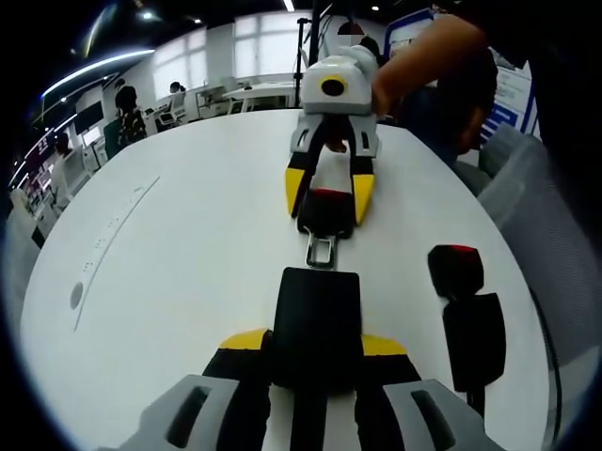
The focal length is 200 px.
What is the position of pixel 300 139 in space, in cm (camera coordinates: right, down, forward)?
(-1.3, -11.4, 20.1)

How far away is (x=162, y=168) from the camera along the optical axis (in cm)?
30.1

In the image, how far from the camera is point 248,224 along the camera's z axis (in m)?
0.195

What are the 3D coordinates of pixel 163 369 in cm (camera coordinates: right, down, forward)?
(-11.2, 9.6, 9.5)

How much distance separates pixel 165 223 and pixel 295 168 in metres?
0.172

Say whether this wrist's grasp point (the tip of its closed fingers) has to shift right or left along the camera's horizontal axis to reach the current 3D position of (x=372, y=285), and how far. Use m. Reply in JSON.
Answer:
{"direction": "right", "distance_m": 0.046}

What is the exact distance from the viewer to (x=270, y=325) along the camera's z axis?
0.426 feet

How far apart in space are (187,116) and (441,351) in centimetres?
462.1

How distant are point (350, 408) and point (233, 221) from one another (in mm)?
197

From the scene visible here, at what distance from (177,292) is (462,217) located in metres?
0.343

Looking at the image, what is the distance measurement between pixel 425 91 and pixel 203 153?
869 mm

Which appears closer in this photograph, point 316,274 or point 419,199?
point 316,274

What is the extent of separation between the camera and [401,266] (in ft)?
0.543

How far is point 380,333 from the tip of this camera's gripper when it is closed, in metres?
0.047

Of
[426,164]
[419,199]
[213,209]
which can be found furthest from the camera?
[426,164]

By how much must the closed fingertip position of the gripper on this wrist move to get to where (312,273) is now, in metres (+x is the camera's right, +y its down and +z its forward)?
(-0.003, -0.039, 0.004)

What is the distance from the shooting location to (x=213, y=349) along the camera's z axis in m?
0.114

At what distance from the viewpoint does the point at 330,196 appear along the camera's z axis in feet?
0.591

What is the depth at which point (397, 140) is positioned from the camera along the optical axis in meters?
0.394

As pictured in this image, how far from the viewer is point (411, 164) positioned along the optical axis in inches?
12.10

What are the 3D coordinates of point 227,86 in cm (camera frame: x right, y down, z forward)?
(-96.2, -176.2, 159.3)

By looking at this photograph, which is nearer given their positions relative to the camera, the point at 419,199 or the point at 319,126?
the point at 319,126

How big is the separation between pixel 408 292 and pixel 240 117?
0.650 meters

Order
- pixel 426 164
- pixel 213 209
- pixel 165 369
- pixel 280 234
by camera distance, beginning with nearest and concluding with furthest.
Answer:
pixel 165 369 < pixel 280 234 < pixel 213 209 < pixel 426 164

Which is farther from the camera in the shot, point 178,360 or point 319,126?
point 319,126

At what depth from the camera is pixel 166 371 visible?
0.310 feet

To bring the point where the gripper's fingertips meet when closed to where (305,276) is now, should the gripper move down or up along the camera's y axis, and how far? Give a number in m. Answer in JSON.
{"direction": "up", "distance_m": 0.038}
